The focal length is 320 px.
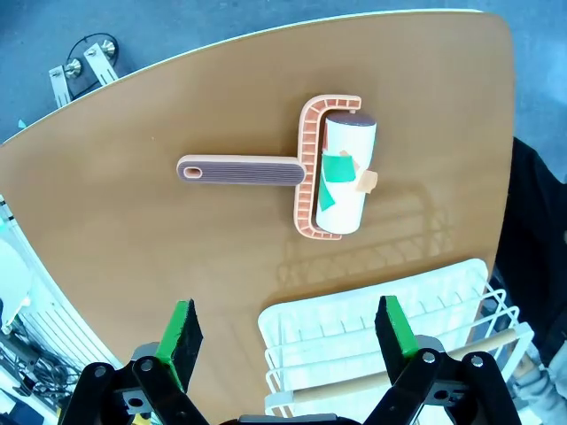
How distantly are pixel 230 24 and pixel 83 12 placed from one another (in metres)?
0.558

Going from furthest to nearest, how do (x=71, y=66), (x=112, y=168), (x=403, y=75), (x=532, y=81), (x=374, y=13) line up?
(x=532, y=81) → (x=71, y=66) → (x=112, y=168) → (x=403, y=75) → (x=374, y=13)

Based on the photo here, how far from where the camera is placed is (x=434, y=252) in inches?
14.34

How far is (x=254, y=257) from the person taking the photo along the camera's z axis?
348 millimetres

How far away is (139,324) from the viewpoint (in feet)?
1.299

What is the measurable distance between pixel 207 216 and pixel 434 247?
266 mm

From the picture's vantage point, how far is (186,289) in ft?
1.203

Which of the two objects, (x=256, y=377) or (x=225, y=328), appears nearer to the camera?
(x=225, y=328)

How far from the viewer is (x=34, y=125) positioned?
248 mm

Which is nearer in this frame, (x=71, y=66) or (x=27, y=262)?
(x=27, y=262)

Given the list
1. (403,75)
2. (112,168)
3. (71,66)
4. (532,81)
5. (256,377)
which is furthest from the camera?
(532,81)

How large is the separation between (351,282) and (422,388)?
30.0 cm

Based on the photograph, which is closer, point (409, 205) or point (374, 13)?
point (374, 13)

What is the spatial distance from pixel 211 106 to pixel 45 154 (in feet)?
0.615

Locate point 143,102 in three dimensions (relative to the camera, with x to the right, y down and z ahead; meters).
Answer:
(-0.124, -0.102, 0.254)

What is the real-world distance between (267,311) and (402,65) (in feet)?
1.026

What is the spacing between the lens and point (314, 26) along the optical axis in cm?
23.3

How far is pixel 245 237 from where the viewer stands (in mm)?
335

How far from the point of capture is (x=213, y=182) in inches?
11.26

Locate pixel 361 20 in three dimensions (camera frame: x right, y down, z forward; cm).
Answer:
(6.7, -16.7, 23.1)

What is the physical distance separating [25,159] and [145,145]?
153 millimetres

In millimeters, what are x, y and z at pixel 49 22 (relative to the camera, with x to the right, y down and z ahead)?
(-878, -734, 807)

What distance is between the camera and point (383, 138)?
28.8 centimetres
